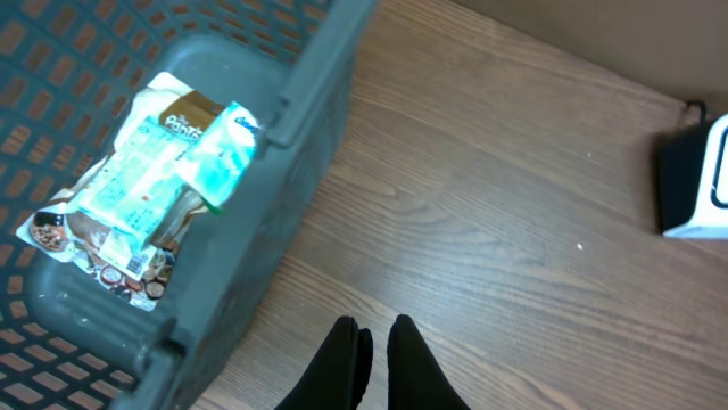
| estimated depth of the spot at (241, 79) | 0.42 m |
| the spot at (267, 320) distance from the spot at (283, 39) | 0.30 m |
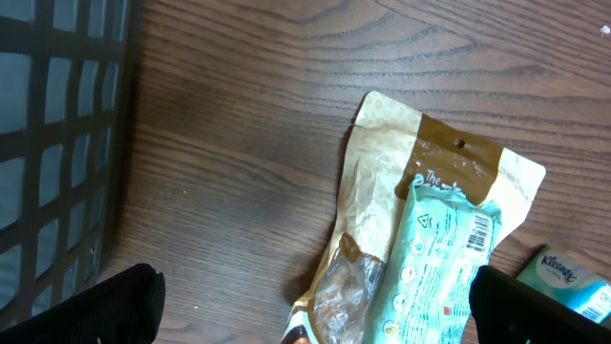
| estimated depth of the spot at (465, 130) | 0.23 m |
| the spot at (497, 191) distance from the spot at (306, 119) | 0.15 m |
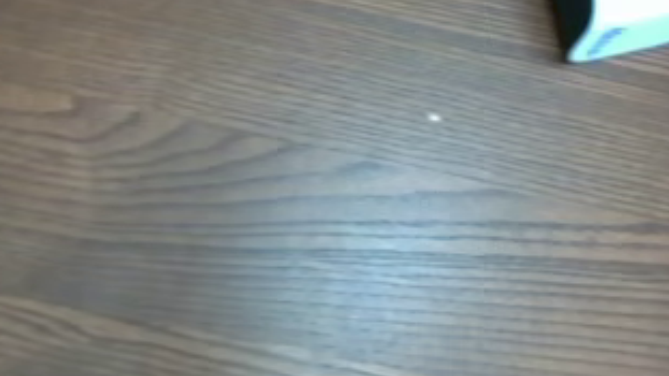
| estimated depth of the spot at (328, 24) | 0.44 m |
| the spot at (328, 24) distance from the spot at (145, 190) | 0.15 m |
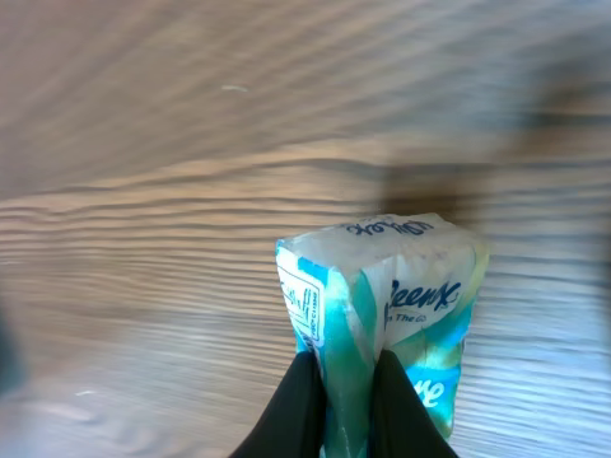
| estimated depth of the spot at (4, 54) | 0.22 m |
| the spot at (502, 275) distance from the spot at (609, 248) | 0.03 m |
